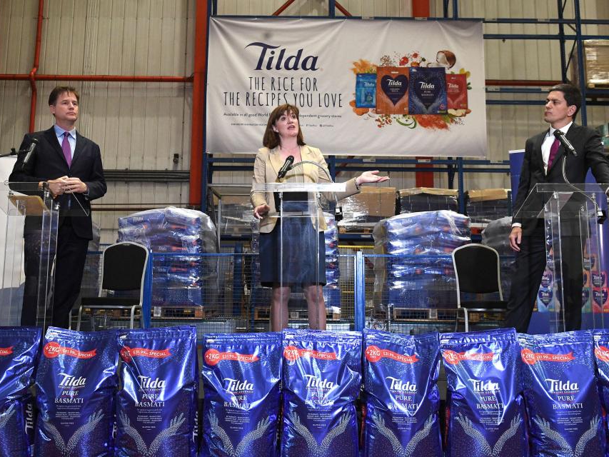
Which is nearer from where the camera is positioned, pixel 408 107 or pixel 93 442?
pixel 93 442

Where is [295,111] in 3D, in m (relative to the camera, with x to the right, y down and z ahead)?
(-0.04, -0.60, 3.20)

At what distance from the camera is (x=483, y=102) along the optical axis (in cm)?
683

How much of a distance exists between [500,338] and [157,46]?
7.88 metres

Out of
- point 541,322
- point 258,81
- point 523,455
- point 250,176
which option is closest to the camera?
point 523,455

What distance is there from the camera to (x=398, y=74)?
22.6 ft

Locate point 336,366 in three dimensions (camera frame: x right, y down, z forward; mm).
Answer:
(121, 518, 2335)

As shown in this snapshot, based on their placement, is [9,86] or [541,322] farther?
[9,86]

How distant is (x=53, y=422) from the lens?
223cm

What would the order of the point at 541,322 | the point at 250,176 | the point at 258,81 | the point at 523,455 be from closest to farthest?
1. the point at 523,455
2. the point at 541,322
3. the point at 258,81
4. the point at 250,176

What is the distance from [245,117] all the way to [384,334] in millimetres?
4650

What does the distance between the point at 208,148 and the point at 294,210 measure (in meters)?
4.06

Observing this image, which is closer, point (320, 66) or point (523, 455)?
point (523, 455)

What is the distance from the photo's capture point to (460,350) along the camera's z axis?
92.5 inches

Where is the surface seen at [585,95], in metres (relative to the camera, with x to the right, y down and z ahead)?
(3.19, -1.52, 7.04)

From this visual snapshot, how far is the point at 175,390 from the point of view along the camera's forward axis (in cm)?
228

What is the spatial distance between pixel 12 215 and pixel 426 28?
5425 mm

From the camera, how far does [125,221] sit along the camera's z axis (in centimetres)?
522

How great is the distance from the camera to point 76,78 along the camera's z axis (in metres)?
8.84

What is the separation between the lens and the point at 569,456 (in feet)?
7.21

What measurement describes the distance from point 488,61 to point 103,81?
5564mm

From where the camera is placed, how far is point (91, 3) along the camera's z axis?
9089 millimetres

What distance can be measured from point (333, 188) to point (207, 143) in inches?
166
